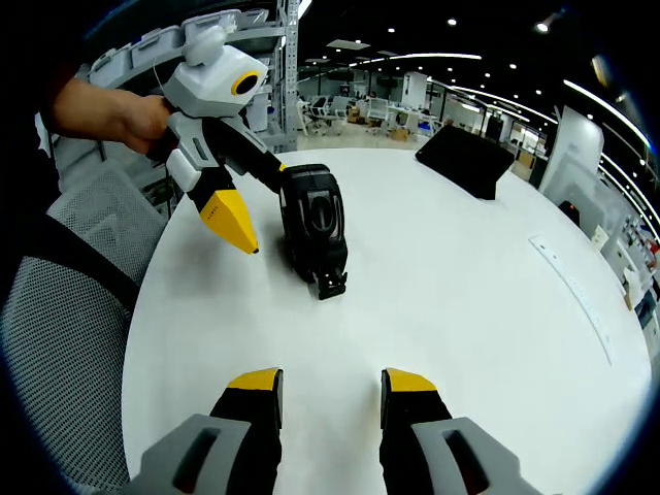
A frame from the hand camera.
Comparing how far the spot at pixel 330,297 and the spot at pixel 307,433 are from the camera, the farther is the spot at pixel 330,297.
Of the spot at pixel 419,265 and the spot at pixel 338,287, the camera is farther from the spot at pixel 419,265.
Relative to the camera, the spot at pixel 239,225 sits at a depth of 128 millimetres.
